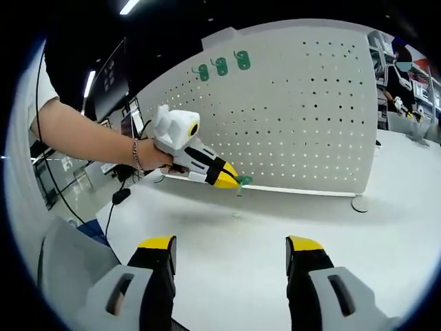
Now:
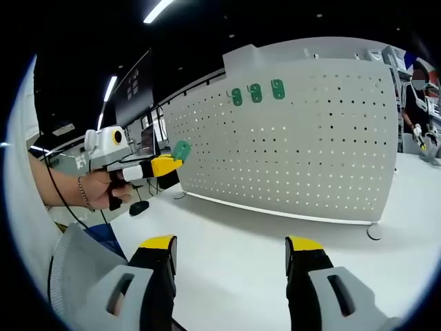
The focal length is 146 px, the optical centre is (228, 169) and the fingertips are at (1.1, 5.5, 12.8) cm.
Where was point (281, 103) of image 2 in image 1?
[247, 74]
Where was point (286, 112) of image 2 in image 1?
[253, 82]
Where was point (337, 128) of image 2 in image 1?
[310, 95]
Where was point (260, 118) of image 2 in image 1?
[227, 92]
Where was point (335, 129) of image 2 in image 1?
[309, 96]
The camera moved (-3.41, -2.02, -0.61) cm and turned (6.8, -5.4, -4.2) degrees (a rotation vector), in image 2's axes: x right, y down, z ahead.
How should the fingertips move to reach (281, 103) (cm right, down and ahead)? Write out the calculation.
Same point in image 1: (247, 74)
Lens distortion: too large to triangulate
Depth by eye ≈ 26.9 cm
Right of the camera ≈ 11.1 cm
Down from the camera ≈ -13.7 cm
Offset = (right, down, depth) - fingertips = (11.1, -13.7, 26.9) - (1.1, 5.5, 12.8) = (10.0, -19.2, 14.1) cm
Is that point where the fingertips would close? no
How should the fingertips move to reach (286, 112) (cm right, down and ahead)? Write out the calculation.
Same point in image 1: (253, 82)
Lens distortion: too large to triangulate
Depth by eye ≈ 27.0 cm
Right of the camera ≈ 12.0 cm
Down from the camera ≈ -11.9 cm
Offset = (right, down, depth) - fingertips = (12.0, -11.9, 27.0) - (1.1, 5.5, 12.8) = (10.9, -17.4, 14.2) cm
Is that point where the fingertips would close? no
